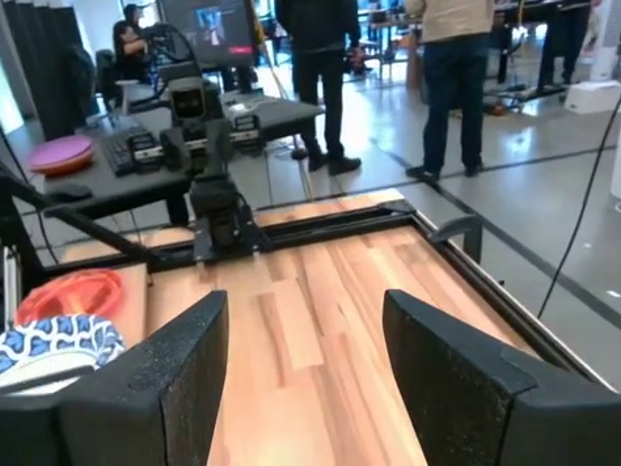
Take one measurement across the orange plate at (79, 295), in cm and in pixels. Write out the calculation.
Real size ≈ 15.9 cm
Opposite edges: (25, 299), (123, 291)
Size in pixels = √((123 − 25)² + (299 − 291)²) = 98 px
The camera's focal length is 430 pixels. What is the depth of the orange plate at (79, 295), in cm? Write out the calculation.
Depth = focal length × real size ÷ size in pixels = 430 × 15.9 ÷ 98 = 69.8 cm
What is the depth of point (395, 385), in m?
0.500
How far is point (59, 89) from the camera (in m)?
5.003
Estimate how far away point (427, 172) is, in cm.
306.4
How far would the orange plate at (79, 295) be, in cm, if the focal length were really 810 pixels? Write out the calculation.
Depth = focal length × real size ÷ size in pixels = 810 × 15.9 ÷ 98 = 131.4 cm
